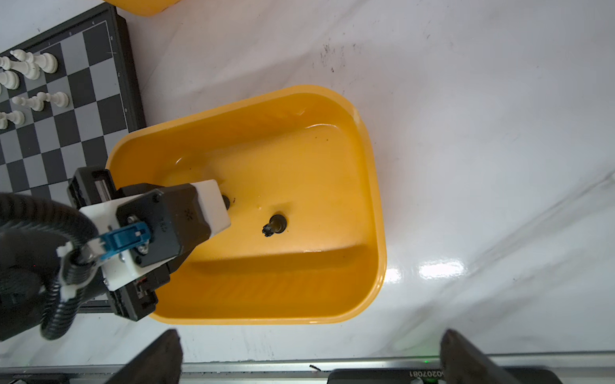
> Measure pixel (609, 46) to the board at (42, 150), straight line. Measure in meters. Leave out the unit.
0.561
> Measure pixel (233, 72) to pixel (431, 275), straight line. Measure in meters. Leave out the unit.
0.262
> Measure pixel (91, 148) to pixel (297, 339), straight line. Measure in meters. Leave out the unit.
0.305
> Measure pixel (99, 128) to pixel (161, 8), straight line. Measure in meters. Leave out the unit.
0.140
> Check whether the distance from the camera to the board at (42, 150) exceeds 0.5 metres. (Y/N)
N
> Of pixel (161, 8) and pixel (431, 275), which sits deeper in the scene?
pixel (161, 8)
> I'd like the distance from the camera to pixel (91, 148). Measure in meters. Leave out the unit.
0.304
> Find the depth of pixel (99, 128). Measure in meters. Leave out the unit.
0.297
